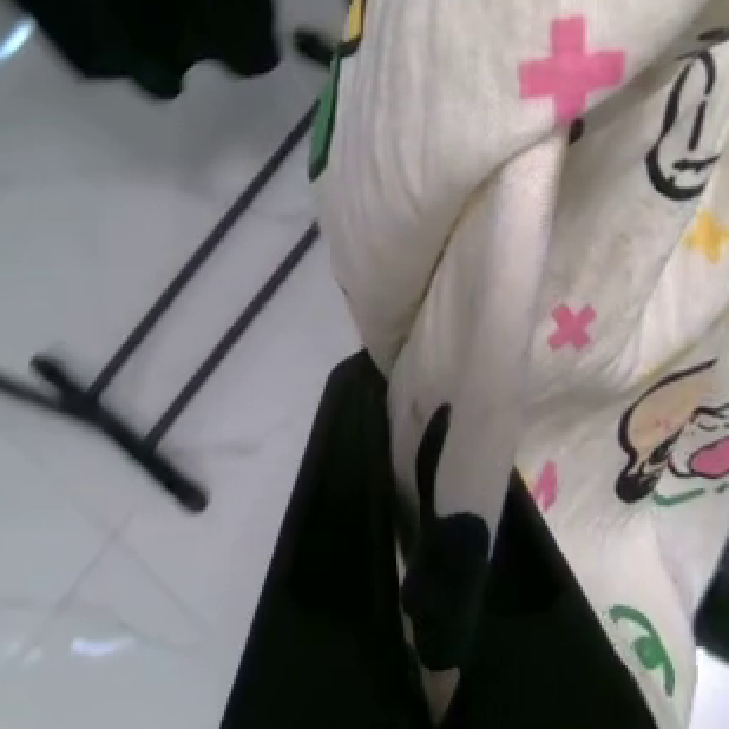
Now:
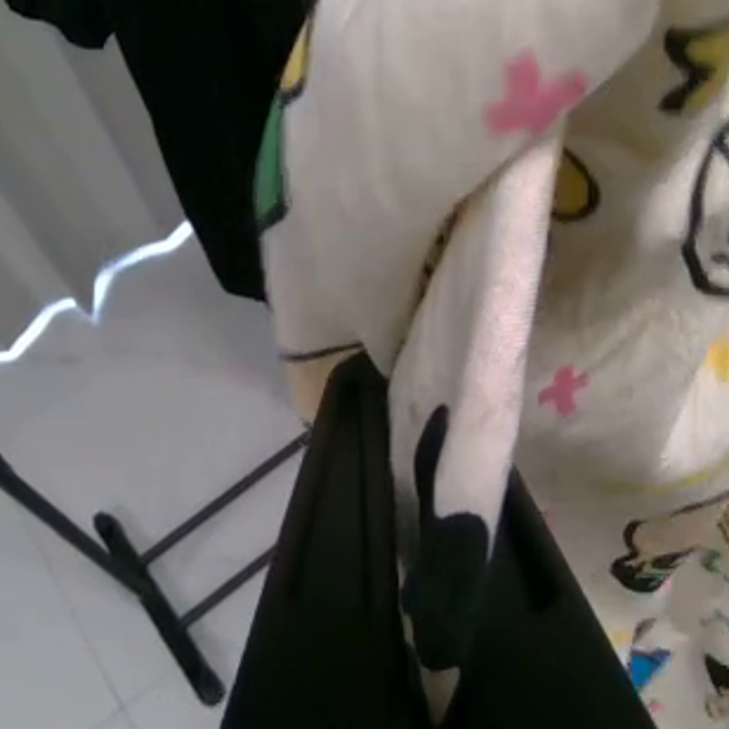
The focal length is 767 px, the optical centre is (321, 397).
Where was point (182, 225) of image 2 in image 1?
[22, 17]
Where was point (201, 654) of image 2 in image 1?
[175, 469]
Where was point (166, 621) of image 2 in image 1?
[133, 445]
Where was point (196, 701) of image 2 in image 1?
[182, 512]
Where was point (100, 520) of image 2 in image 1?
[37, 363]
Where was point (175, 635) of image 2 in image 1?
[146, 457]
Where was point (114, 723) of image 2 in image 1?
[108, 549]
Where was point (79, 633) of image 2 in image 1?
[49, 477]
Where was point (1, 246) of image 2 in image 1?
out of view
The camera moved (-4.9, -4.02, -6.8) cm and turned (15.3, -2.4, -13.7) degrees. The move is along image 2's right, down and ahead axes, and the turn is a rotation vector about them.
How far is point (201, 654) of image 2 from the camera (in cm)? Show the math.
Match in image 1: (175, 469)
Lens distortion: small
With the camera's turn undone = (175, 469) rotated by (-15.3, 2.4, 13.7) degrees = (162, 647)
Shift in x = 162 - 201 = -39 px
Pixels from centre = 162 - 321 = -159 px
Depth = (focal length · move right - pixels from centre · move ahead) / shift = (767 · (-4.9) - (-159) · (-6.8)) / (-39) = (-3758.3 - 1081.2) / (-39) = -4839.5 / (-39) = 124.1 cm
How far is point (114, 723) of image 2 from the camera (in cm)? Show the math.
Match in image 1: (108, 549)
Lens distortion: small
With the camera's turn undone = (108, 549) rotated by (-15.3, 2.4, 13.7) degrees = (68, 716)
Shift in x = 68 - 114 = -46 px
Pixels from centre = 68 - 321 = -253 px
Depth = (focal length · move right - pixels from centre · move ahead) / shift = (767 · (-4.9) - (-253) · (-6.8)) / (-46) = (-3758.3 - 1720.4) / (-46) = -5478.7 / (-46) = 119.1 cm
